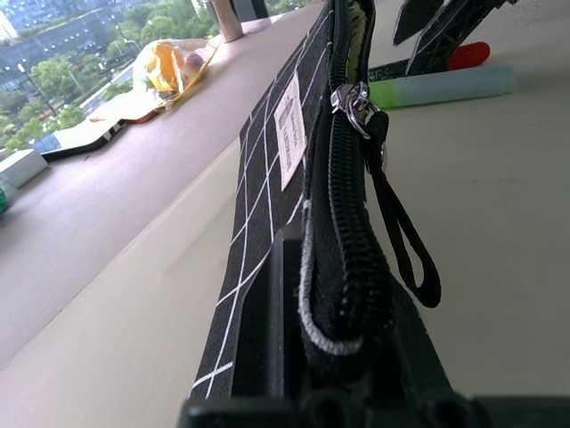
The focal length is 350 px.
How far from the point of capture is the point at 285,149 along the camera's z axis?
0.145 m

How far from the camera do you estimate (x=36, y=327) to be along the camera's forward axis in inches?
7.54

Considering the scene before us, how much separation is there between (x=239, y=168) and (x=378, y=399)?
20.9cm

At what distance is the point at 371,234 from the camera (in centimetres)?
6.7

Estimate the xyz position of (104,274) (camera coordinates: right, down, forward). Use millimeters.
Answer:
(-110, 38, 210)

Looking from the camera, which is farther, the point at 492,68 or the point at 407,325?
the point at 492,68

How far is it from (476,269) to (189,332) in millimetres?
121

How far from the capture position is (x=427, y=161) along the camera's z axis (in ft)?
0.638

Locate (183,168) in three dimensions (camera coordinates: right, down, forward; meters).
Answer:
(-0.084, -0.035, 0.286)

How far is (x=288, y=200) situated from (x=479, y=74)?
0.188 metres

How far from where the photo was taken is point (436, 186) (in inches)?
6.95

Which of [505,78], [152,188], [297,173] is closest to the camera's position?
[297,173]

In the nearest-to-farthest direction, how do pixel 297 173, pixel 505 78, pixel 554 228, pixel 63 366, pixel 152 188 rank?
pixel 297 173
pixel 554 228
pixel 63 366
pixel 505 78
pixel 152 188

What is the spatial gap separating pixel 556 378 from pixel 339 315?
0.086 metres

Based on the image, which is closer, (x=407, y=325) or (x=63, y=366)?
(x=407, y=325)

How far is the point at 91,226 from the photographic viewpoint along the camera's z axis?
10.36 inches

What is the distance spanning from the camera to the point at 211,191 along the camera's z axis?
0.242m

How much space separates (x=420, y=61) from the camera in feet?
0.828

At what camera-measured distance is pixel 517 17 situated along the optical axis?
1.017 feet

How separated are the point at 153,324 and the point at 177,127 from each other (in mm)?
258

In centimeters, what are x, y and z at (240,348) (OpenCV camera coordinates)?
(-0.9, 2.6, 6.7)

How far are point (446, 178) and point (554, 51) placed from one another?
160 millimetres
